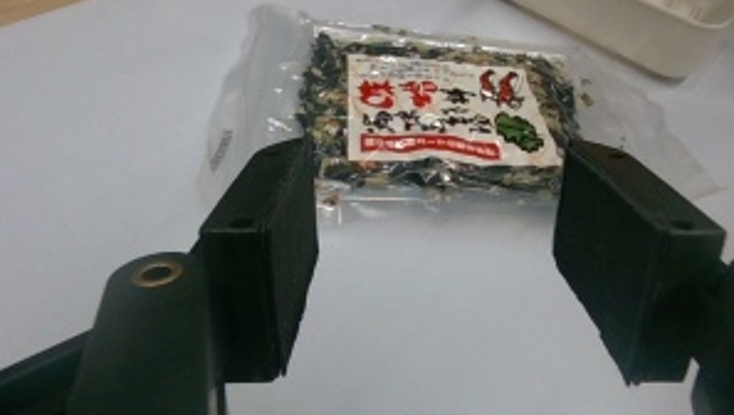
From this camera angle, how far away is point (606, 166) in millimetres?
91

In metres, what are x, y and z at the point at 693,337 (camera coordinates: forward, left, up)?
(0.076, -0.049, -0.019)

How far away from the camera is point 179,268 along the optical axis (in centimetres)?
7.9

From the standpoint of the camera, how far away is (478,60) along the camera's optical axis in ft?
1.183

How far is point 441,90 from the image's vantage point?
329mm

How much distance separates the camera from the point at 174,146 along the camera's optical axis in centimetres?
29.9

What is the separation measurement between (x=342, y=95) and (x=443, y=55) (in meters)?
0.086

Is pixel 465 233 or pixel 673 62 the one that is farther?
pixel 673 62

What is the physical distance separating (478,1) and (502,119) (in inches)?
7.06

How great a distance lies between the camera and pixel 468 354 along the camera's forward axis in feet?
0.759

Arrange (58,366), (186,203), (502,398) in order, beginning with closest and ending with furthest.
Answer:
1. (58,366)
2. (502,398)
3. (186,203)

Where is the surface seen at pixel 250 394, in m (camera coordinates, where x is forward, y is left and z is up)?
(0.212, 0.045, -0.073)

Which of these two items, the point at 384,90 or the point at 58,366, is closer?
the point at 58,366

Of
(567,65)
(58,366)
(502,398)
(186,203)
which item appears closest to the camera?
(58,366)

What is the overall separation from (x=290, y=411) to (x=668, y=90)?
0.351m

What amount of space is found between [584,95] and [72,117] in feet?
1.011

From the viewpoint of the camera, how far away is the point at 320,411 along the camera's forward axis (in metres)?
0.210

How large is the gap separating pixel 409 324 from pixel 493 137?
4.87 inches

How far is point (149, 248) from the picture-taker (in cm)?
25.4

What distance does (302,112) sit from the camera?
30.7 cm

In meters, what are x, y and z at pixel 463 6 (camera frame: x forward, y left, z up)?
(0.435, -0.080, 0.165)

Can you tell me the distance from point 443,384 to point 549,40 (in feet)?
0.994

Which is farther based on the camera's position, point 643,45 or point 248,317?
point 643,45
